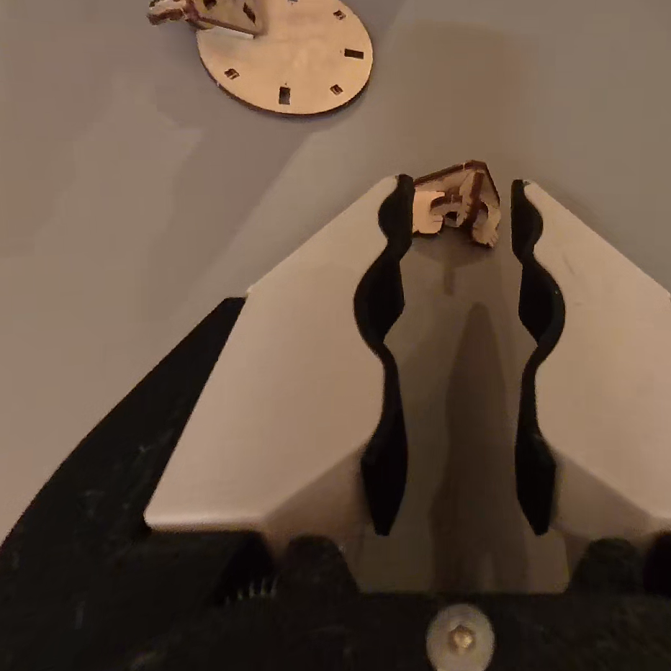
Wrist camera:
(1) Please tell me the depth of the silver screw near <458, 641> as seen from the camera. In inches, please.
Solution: The camera is 2.2 inches from the silver screw near <458, 641>.
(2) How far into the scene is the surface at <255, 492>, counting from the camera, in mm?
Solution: Somewhere near 74 millimetres.
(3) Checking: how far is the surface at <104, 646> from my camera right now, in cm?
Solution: I'd say 6.5 centimetres.
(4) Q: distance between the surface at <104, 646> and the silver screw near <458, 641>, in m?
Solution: 0.032 metres
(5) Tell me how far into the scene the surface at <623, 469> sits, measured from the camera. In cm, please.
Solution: Roughly 6.6 centimetres from the viewpoint.
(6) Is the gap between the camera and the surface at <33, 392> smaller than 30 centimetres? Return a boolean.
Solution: true
